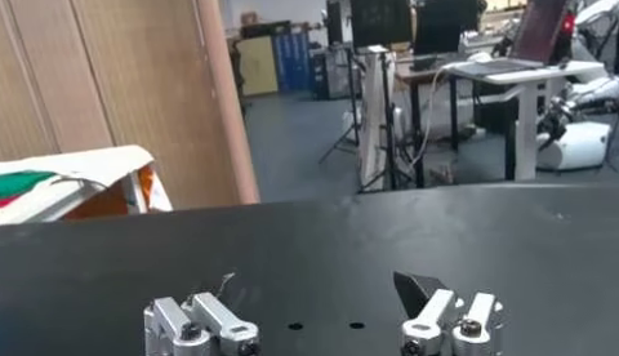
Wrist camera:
Which one is farther, camera-wise: the spot at pixel 583,94 or the spot at pixel 574,154? Tell me briefly. That's the spot at pixel 574,154.
How long would a straight line from the spot at pixel 253,67 to the spot at pixel 574,154 be? Tell me briefly. Close to 5.28 metres.
Can you tell if the spot at pixel 253,67 is closer to the camera than the spot at pixel 365,99? no
